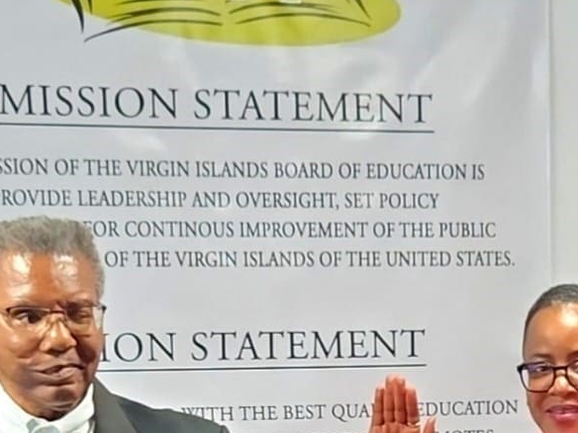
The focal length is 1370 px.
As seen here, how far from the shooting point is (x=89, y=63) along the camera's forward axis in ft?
11.9

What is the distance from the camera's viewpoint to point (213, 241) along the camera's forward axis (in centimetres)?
369

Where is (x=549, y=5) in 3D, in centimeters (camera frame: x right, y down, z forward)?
(73, -60, 382)

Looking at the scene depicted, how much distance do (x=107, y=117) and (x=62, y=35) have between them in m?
0.23

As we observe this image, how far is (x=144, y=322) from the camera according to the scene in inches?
143

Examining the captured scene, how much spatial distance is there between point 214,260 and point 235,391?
354mm

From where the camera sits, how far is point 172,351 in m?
3.65

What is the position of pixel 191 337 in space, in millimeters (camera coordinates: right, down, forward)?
(-255, 321, 3657)

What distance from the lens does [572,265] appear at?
12.6ft

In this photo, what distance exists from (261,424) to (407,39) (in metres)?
1.12

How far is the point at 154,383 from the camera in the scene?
143 inches

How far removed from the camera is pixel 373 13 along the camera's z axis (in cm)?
375

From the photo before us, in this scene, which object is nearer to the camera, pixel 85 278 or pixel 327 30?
pixel 85 278

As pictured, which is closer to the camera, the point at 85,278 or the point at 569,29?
the point at 85,278

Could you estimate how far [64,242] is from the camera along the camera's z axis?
2606mm

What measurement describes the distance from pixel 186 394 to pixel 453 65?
3.78 feet

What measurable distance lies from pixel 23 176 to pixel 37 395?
117cm

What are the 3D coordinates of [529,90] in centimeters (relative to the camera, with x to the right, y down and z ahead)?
(67, -36, 380)

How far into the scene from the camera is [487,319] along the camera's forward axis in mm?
3776

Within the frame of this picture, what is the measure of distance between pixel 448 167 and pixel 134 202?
2.81ft

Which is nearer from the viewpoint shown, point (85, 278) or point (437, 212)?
point (85, 278)
